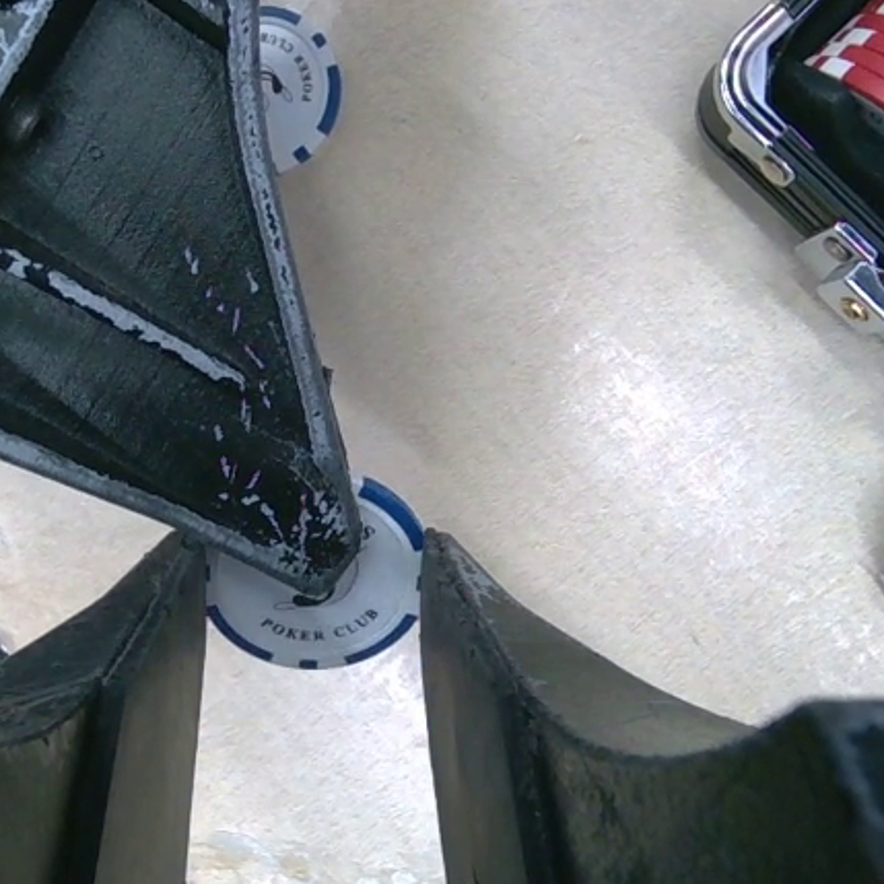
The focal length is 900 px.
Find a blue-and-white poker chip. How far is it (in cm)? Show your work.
Location: (301, 71)
Opposite edges: (300, 15), (300, 163)
Size in pixels = 163 - 15 = 148 px
True size: about 3.5 cm
Distance = focal length * true size / size in pixels = 900 * 3.5 / 148 = 21.3 cm
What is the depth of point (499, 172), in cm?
20.4
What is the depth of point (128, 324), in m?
0.122
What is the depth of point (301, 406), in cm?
13.0
